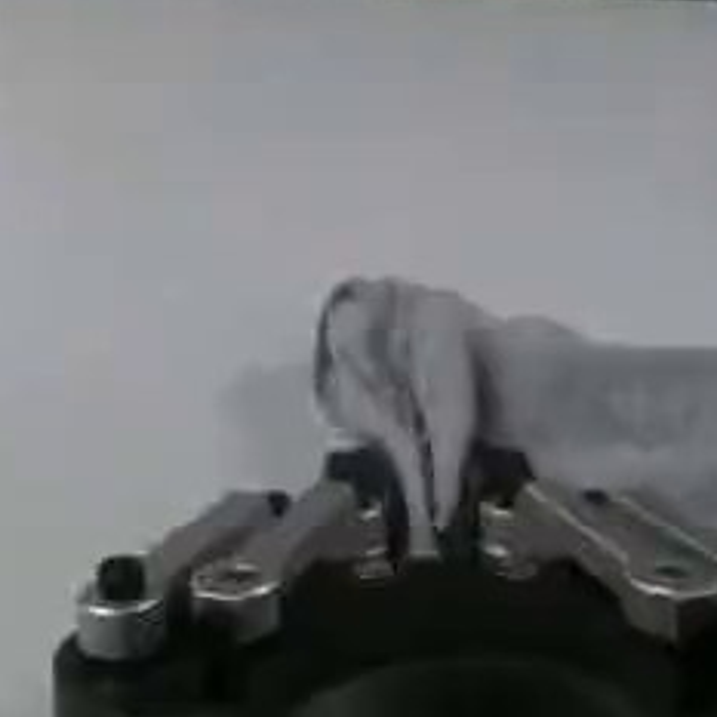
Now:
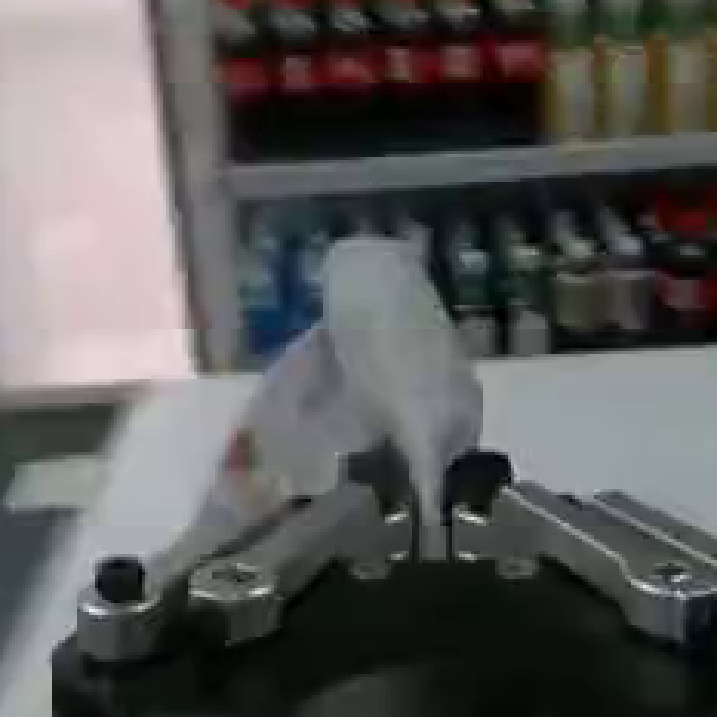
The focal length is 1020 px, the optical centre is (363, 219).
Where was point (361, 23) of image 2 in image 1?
out of view
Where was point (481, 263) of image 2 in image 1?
out of view
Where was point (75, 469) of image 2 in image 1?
out of view
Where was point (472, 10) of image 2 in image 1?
out of view
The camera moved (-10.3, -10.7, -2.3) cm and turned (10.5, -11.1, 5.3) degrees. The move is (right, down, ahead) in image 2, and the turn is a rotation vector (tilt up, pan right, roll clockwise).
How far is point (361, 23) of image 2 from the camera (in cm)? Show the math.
Match in image 1: out of view, so can't triangulate
Depth by eye ≈ 131.0 cm
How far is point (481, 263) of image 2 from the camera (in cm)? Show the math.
Match in image 1: out of view, so can't triangulate
Depth by eye ≈ 138.7 cm
